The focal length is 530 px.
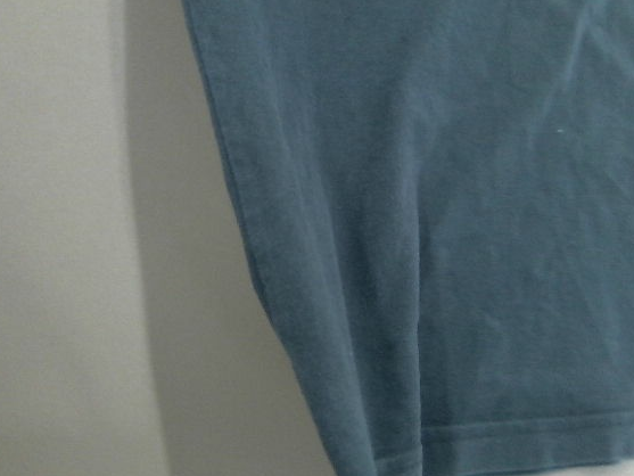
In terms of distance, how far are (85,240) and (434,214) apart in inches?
5.96

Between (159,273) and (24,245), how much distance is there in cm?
4.9

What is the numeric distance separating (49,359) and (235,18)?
15.5cm

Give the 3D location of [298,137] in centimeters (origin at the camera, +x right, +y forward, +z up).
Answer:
(-0.8, 23.8, 4.5)

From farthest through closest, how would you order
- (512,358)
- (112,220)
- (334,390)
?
(512,358) > (112,220) > (334,390)

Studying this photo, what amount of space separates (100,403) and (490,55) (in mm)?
249

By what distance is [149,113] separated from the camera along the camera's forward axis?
8.80 inches

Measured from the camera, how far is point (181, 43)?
235 millimetres

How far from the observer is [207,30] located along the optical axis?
0.225m

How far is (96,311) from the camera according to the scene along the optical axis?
20.1cm

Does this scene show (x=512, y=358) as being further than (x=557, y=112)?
No

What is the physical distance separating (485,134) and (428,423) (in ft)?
0.473

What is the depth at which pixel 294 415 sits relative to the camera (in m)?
0.213

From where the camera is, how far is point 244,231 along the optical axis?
202 mm

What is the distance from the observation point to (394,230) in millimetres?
236

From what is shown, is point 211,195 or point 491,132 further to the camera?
point 491,132

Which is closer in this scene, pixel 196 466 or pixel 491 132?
pixel 196 466

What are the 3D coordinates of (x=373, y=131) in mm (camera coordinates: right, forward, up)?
(27, 249, 50)

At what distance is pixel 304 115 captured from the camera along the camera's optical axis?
243mm

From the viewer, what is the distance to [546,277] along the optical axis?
261mm

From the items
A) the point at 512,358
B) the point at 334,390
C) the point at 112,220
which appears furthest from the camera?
the point at 512,358

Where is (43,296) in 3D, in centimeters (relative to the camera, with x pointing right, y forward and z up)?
(-10.0, 19.7, -2.2)

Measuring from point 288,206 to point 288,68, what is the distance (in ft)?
0.250
